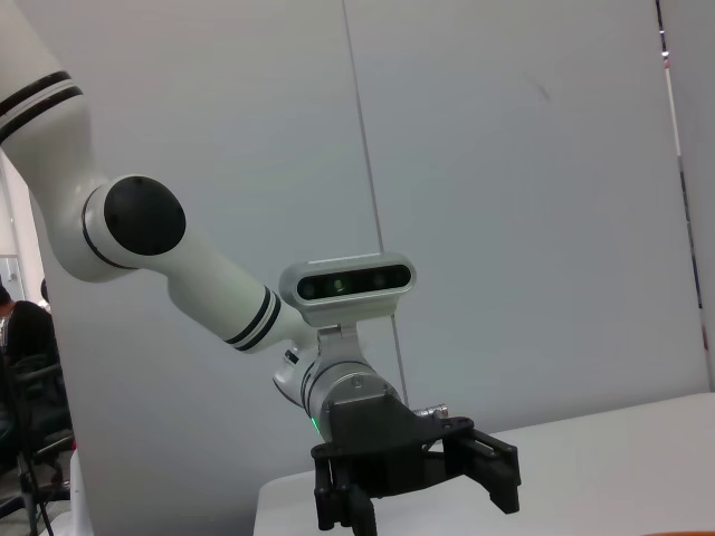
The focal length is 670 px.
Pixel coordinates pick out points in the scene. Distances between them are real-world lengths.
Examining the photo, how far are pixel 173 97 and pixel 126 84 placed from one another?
0.193 ft

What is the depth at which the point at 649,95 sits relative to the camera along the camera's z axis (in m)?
0.932

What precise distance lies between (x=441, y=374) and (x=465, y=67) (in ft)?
1.363

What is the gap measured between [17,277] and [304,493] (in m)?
3.061

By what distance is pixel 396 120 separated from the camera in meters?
0.901

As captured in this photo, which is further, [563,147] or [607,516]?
[563,147]

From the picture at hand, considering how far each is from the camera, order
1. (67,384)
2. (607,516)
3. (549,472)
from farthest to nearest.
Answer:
(67,384)
(549,472)
(607,516)

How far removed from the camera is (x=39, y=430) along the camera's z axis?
114.15 inches

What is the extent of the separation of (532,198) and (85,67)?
0.603 meters

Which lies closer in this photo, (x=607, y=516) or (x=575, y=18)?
(x=607, y=516)

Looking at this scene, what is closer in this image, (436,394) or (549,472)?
(549,472)

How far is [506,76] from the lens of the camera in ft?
2.995

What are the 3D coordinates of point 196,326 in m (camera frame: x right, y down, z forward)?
(-0.219, 0.074, 0.881)

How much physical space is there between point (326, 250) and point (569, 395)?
392 millimetres

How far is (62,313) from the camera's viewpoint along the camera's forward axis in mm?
864

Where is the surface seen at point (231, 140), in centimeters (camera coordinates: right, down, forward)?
(-17.2, -16.8, 87.8)

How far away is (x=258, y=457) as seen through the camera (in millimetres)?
895

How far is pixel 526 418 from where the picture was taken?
94.0 centimetres

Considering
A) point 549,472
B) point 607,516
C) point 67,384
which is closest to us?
point 607,516

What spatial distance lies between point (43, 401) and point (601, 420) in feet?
8.803

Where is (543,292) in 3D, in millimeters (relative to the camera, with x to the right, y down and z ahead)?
(246, 31, 935)

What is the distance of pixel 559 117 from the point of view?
3.031ft

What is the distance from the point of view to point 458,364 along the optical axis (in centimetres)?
92.9
